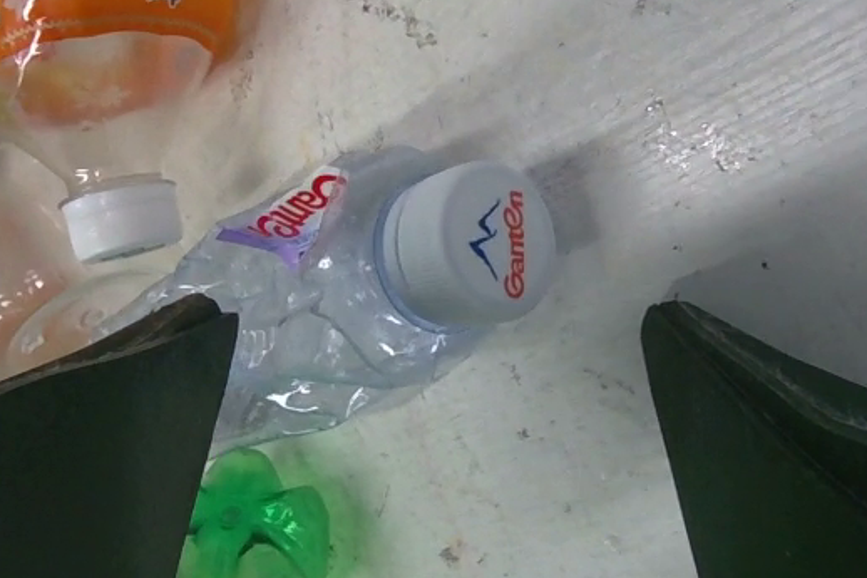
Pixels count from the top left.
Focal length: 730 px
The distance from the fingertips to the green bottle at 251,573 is 11 centimeters.
